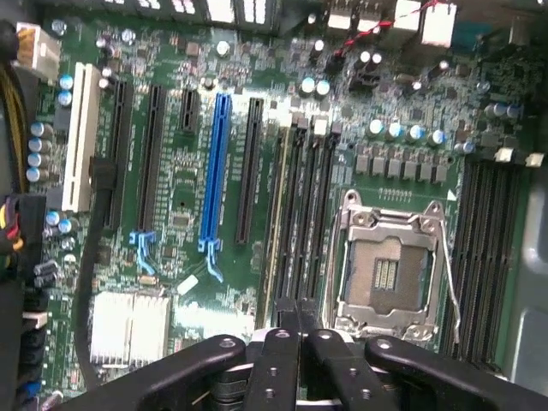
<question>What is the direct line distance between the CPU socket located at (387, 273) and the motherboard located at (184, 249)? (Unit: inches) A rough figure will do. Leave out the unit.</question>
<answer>5</answer>
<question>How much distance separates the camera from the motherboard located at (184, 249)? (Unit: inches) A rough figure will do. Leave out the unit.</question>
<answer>8</answer>
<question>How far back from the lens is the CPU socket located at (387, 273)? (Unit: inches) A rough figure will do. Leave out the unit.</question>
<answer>9</answer>
